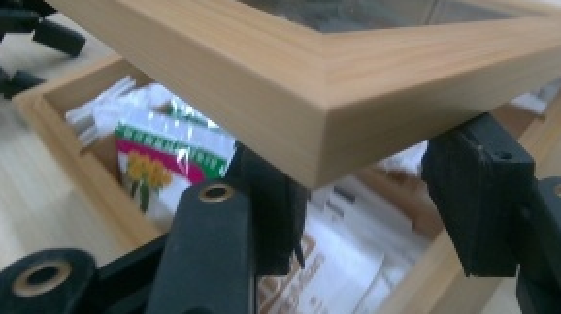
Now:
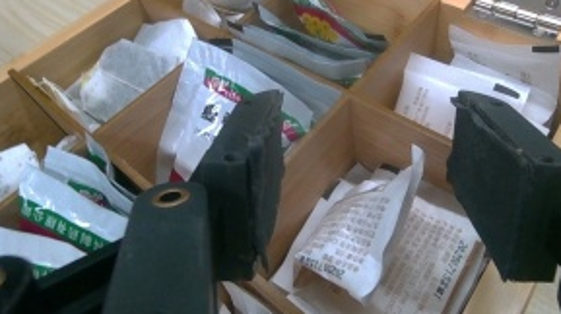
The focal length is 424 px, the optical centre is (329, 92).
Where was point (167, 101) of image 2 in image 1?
hidden
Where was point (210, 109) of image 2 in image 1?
hidden
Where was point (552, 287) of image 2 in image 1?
out of view
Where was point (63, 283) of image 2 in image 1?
on the gripper
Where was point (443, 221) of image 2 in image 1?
hidden
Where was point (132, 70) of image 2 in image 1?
hidden
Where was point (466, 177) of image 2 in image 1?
on the gripper
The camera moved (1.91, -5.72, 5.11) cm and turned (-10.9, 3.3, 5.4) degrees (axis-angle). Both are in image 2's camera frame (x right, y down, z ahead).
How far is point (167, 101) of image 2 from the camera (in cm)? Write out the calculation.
Same point in image 1: hidden, so can't triangulate
Depth by eye: about 17.9 cm
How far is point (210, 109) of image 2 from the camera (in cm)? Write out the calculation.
Same point in image 1: hidden, so can't triangulate
Depth by eye: about 17.4 cm
